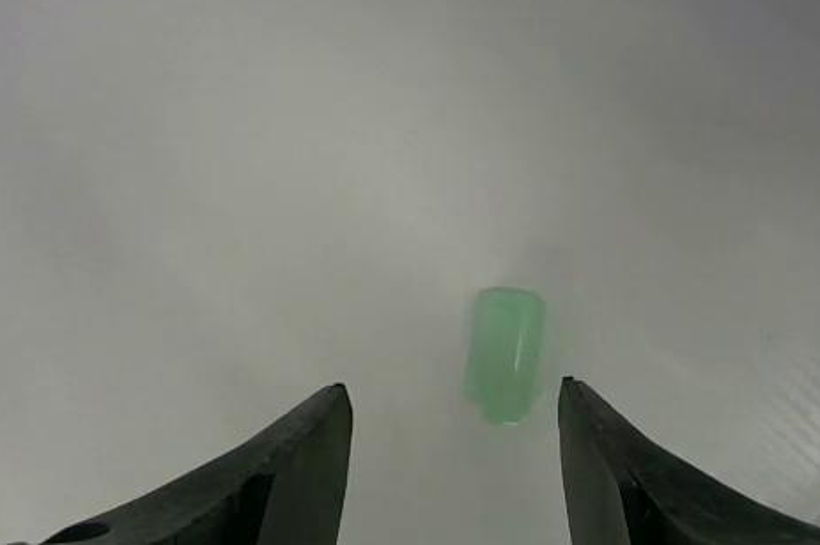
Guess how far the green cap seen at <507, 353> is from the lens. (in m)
0.241 m

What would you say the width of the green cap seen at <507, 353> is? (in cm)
2.6 cm

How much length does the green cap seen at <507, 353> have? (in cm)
4.8 cm

